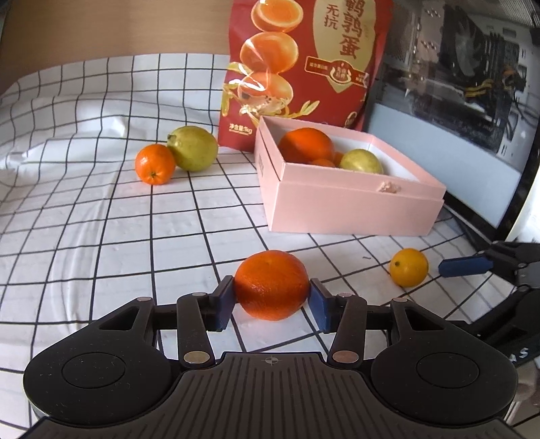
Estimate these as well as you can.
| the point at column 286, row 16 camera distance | 28.6 cm. |
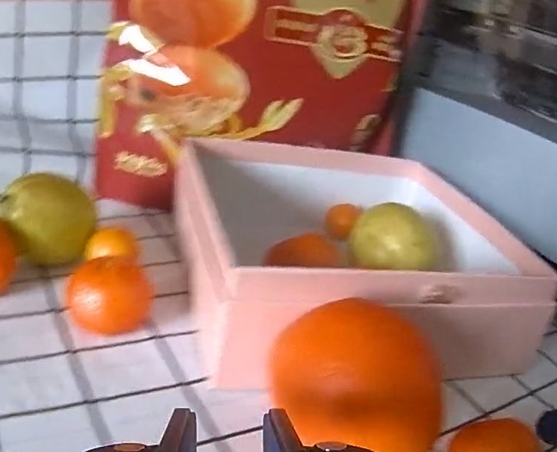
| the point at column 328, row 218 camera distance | 44.6 cm. |
